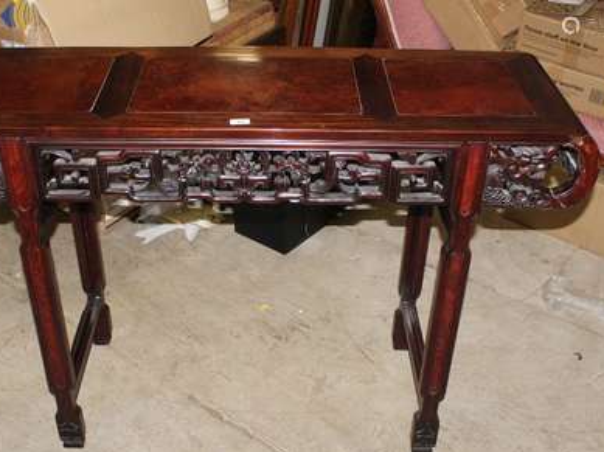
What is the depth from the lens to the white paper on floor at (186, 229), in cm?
292.0
